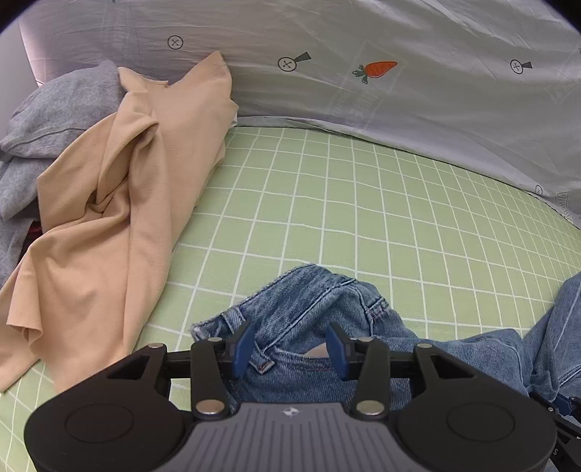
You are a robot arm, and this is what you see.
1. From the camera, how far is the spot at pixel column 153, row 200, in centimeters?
~23.2 centimeters.
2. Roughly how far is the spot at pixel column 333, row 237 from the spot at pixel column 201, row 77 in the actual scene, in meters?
~0.301 meters.
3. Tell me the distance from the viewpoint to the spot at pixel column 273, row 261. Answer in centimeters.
~26.6 centimeters.
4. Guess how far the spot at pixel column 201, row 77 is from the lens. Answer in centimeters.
~31.7 centimeters.
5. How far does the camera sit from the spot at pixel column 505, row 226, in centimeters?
~33.2 centimeters.
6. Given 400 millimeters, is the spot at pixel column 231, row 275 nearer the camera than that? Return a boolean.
True
